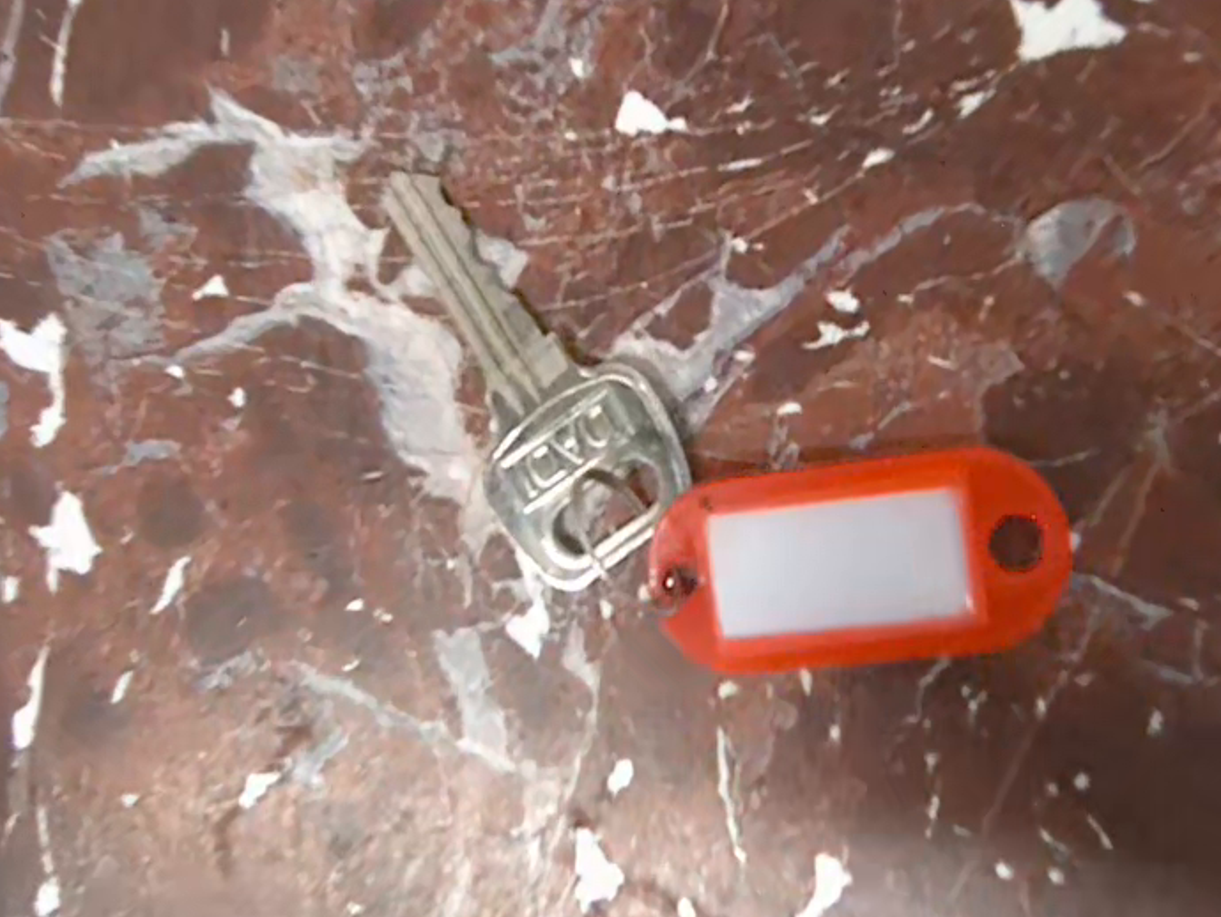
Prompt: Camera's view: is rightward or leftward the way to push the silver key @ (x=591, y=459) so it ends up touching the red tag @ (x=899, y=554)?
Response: rightward

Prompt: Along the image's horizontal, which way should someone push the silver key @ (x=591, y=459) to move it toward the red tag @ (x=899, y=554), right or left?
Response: right

